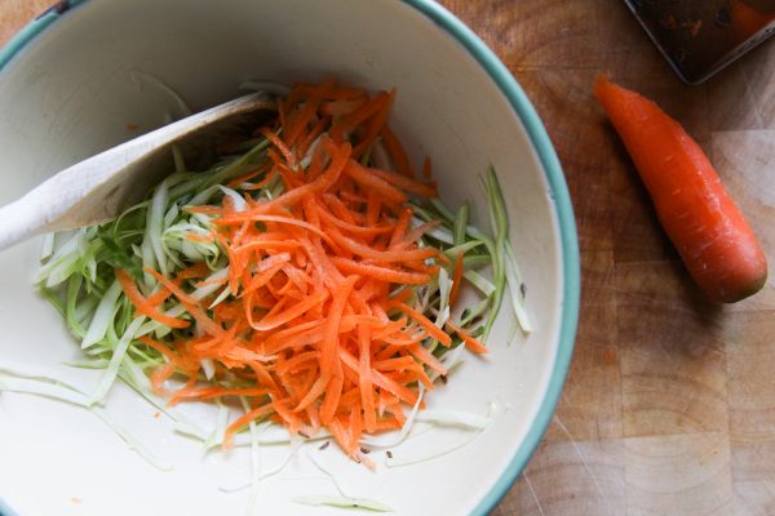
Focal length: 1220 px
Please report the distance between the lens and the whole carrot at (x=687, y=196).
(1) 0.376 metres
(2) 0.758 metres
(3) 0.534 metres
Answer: (3)
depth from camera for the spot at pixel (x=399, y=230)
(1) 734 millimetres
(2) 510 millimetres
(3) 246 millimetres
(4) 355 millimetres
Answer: (2)
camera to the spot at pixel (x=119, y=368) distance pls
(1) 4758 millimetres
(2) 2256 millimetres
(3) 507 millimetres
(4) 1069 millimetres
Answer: (3)
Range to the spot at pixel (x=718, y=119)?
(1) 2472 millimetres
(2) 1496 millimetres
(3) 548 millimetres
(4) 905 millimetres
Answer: (3)
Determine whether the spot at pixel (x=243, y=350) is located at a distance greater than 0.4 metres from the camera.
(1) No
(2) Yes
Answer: (2)
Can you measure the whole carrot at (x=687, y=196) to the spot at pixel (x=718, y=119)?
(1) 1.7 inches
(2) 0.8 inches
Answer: (1)
